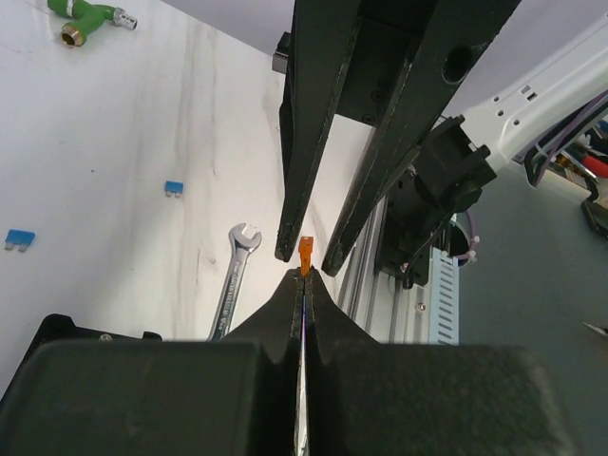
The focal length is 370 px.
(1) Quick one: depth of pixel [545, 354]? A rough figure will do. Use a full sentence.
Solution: The distance between the camera and pixel [545, 354] comes out to 472 mm.
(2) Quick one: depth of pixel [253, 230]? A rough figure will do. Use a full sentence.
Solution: The distance between the camera and pixel [253, 230] comes out to 413 mm.
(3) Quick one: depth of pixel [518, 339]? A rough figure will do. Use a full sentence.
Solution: The distance between the camera and pixel [518, 339] comes out to 469 mm.
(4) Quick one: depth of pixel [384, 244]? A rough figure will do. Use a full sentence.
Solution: The distance between the camera and pixel [384, 244] comes out to 457 mm.
